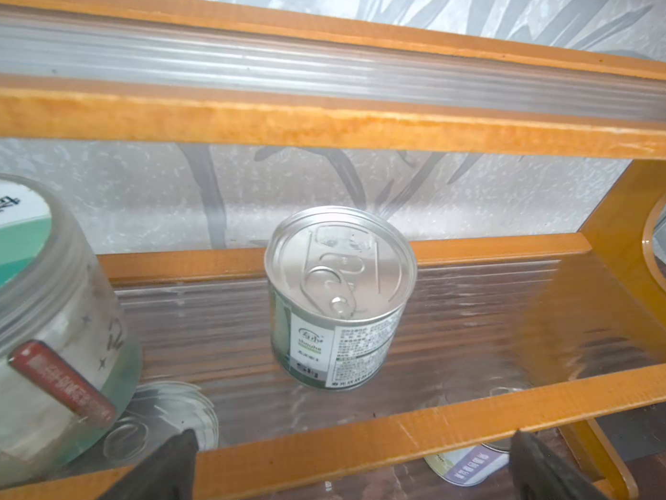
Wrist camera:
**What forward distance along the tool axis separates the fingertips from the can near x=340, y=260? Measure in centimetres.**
8.2

